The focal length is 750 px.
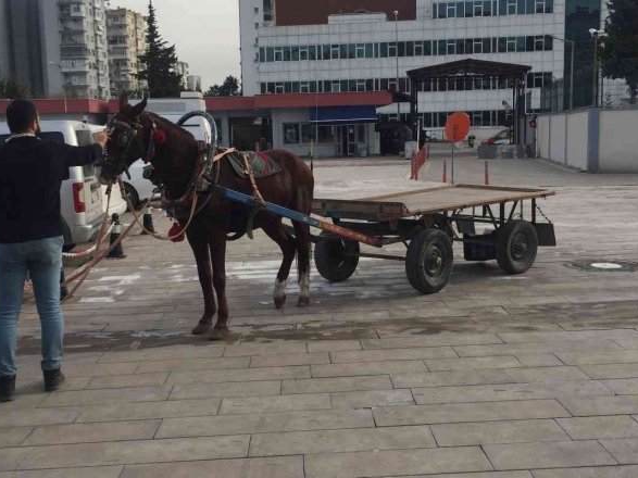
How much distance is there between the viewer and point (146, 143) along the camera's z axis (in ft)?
20.3

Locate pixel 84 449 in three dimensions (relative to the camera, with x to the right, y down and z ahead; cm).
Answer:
(-138, 124, 445)

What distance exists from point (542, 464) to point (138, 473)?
7.20ft

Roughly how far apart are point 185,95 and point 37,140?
32.2 metres

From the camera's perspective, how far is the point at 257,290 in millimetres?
9087

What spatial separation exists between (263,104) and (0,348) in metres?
47.0

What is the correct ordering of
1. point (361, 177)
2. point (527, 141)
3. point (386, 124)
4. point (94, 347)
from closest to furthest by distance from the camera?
point (94, 347) < point (361, 177) < point (527, 141) < point (386, 124)

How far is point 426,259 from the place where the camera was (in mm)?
8275

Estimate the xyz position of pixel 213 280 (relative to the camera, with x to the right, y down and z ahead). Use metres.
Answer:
(-0.96, 0.38, 6.87)

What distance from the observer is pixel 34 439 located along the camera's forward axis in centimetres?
462

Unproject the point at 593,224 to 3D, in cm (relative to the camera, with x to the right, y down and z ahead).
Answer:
(539, -29, 1446)

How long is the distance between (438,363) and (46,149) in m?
3.29

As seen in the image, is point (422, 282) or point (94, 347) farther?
point (422, 282)

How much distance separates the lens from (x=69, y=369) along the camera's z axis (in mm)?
6056

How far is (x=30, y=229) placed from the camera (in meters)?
5.04

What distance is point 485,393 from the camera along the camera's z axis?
5118mm

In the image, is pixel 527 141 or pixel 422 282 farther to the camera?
pixel 527 141

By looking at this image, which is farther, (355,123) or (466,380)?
(355,123)

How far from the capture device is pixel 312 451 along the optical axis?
4.30 metres

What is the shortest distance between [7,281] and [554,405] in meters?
3.74

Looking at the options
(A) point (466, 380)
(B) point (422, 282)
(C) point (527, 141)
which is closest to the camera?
(A) point (466, 380)

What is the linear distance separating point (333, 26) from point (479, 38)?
14.8 metres

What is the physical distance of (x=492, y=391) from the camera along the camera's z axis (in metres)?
5.16
